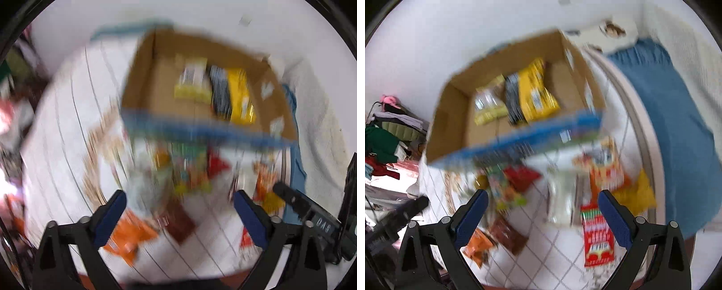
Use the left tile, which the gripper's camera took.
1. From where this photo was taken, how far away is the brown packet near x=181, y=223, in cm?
25.0 centimeters
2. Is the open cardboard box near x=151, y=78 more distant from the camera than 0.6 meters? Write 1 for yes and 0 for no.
0
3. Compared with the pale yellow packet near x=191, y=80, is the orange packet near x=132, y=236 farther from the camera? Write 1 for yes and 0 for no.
0
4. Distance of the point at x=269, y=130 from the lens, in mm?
316 millimeters
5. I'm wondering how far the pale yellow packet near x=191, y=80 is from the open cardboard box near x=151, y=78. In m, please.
0.099 meters
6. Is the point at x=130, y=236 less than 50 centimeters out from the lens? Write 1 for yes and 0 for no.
1
